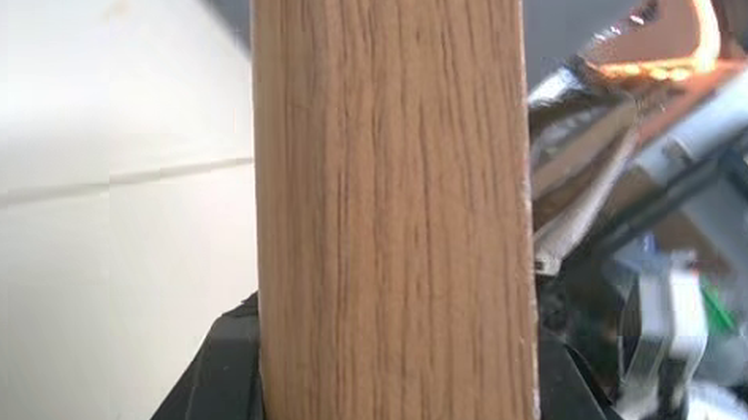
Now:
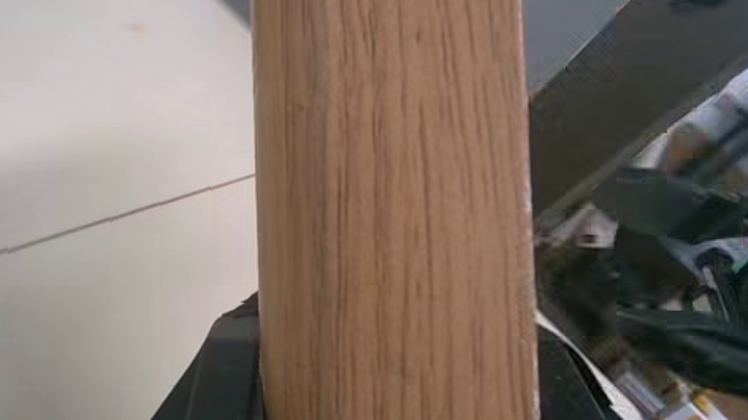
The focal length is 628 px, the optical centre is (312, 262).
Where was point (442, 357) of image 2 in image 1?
moved
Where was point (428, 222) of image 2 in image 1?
moved
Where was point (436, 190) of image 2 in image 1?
moved
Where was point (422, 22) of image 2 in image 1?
moved
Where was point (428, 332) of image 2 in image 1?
moved
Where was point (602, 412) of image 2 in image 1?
on the gripper
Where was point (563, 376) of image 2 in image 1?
on the gripper
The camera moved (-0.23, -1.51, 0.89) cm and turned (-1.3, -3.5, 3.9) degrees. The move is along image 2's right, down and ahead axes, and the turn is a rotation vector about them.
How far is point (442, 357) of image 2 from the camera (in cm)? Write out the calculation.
Match in image 1: it moved, so can't triangulate
Estimated depth ≈ 6.3 cm
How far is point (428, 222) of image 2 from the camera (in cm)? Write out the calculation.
Match in image 1: it moved, so can't triangulate
Estimated depth ≈ 6.5 cm
